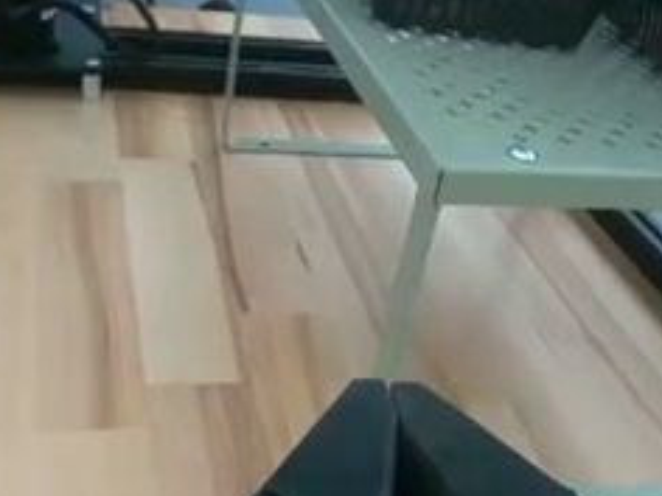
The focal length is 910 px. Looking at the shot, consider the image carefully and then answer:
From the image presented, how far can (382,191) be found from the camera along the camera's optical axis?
571 millimetres

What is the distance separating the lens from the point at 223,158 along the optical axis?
571 millimetres

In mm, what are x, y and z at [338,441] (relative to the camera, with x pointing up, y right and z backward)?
(-18, 1, -86)

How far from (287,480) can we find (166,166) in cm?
48.9

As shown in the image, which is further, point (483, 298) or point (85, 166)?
point (85, 166)

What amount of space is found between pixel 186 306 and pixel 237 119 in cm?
22.1

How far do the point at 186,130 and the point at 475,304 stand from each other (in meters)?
0.234

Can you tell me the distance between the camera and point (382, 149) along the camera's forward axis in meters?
0.620

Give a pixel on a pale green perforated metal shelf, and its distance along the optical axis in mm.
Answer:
[660,130], 310 mm

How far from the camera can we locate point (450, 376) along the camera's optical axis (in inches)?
16.69

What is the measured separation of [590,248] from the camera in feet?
1.824

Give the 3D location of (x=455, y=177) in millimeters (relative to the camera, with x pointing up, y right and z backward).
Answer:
(20, 35, -258)

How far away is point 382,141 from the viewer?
63.2 centimetres

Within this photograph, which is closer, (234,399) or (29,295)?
(234,399)

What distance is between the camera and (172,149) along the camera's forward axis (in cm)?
57.1

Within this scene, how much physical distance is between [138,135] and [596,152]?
0.360 meters

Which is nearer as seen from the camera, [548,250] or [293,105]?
[548,250]

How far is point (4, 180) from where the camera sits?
1.649 ft
